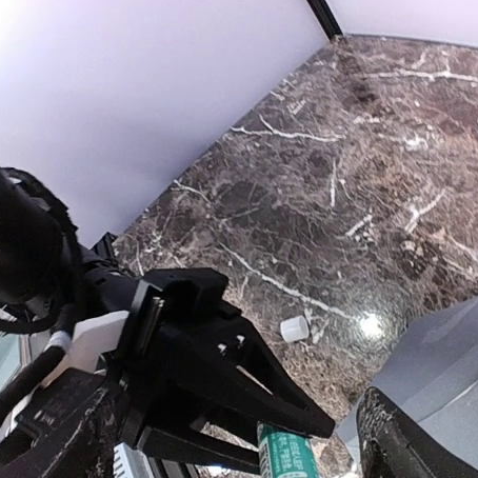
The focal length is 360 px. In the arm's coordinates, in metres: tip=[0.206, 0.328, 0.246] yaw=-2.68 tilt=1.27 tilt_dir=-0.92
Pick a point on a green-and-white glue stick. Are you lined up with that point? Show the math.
Green-and-white glue stick: pixel (285, 454)
Spot straight below the gripper: (314, 437)
Error right in the picture ≈ -0.008 m
Error up in the picture ≈ -0.008 m
Picture right, in the arm's axes = (cos(yaw), sin(yaw)) = (cos(-2.68), sin(-2.68)) = (-0.895, -0.445)
Picture up, in the arm's axes = (-sin(yaw), cos(yaw)) = (0.445, -0.895)
Move = error right × picture right + error up × picture up = -0.008 × (-0.895, -0.445) + (-0.008) × (0.445, -0.895) = (0.004, 0.011) m
New position = tip + move = (0.206, 0.328) + (0.004, 0.011) = (0.210, 0.339) m
Distance to move = √(0.004² + 0.011²) = 0.012 m
Lined up (within 0.02 m)? 0.012 < 0.02, so yes
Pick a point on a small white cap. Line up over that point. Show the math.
Small white cap: pixel (293, 327)
Spot straight below the gripper: (314, 437)
Error right in the picture ≈ -0.067 m
Error up in the picture ≈ 0.143 m
Picture right, in the arm's axes = (cos(yaw), sin(yaw)) = (cos(-2.68), sin(-2.68)) = (-0.895, -0.445)
Picture up, in the arm's axes = (-sin(yaw), cos(yaw)) = (0.445, -0.895)
Move = error right × picture right + error up × picture up = -0.067 × (-0.895, -0.445) + 0.143 × (0.445, -0.895) = (0.124, -0.098) m
New position = tip + move = (0.206, 0.328) + (0.124, -0.098) = (0.330, 0.230) m
Distance to move = √(0.124² + (-0.098)²) = 0.158 m
Lined up before the move (within 0.02 m)? 0.158 ≥ 0.02, so no
